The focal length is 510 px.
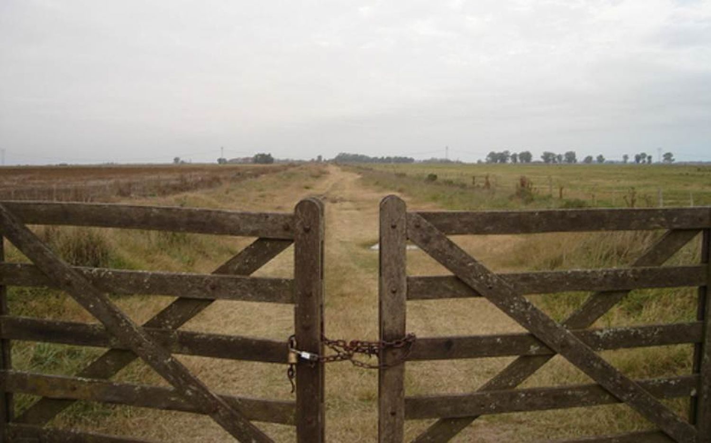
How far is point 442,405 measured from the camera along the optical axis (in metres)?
3.17

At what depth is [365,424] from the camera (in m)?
4.54

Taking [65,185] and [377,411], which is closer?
[377,411]

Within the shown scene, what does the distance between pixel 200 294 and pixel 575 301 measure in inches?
257

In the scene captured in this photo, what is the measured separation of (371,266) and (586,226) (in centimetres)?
835

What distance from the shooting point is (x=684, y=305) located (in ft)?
21.8

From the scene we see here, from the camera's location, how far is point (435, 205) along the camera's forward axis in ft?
87.3

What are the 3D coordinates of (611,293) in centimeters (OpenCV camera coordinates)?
(170, 47, 336)

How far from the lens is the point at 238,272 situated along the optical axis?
312cm

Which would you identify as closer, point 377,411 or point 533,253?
point 377,411

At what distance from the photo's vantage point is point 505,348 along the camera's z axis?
3199 millimetres

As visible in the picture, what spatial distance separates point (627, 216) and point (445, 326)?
4.51 metres

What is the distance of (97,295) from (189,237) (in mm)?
8987

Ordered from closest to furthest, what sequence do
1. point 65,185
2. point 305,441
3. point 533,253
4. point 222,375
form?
point 305,441 → point 222,375 → point 533,253 → point 65,185

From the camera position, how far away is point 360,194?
131ft

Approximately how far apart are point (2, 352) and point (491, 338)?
10.9 feet

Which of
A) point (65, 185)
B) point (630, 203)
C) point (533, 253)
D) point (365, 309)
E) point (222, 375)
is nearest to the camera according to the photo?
point (222, 375)

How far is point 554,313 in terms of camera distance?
769 cm

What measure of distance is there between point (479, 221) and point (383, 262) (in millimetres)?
665

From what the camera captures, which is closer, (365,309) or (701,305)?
(701,305)

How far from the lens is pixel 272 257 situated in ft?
10.4

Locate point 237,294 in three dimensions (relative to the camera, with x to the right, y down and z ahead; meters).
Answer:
(-0.72, 0.45, 3.10)

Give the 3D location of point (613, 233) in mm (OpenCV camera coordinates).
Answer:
(4746, 227, 9305)
